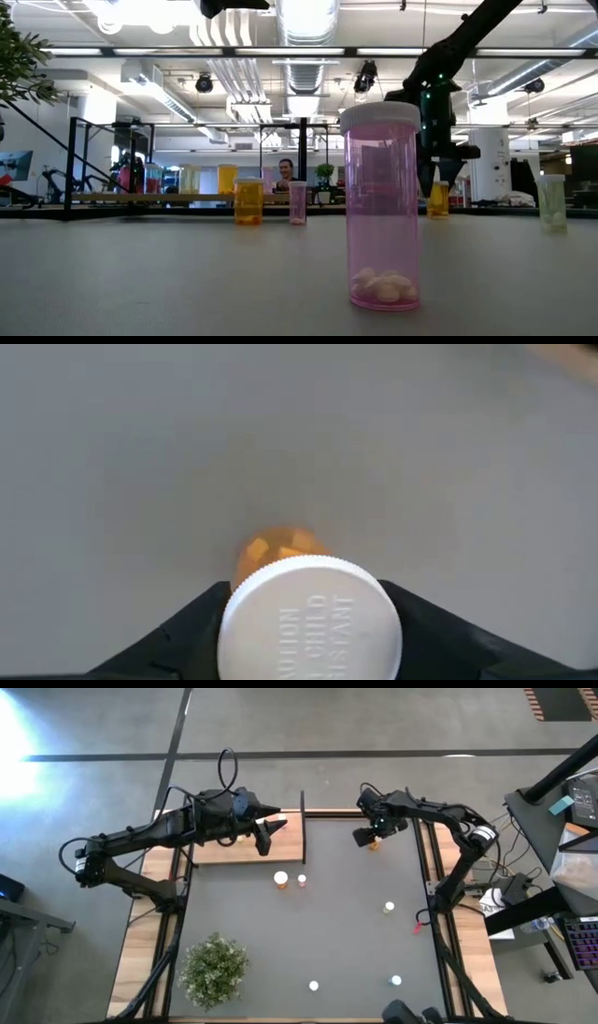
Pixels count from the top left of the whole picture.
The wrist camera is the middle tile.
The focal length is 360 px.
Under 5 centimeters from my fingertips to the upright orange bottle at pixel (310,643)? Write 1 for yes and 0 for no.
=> 1
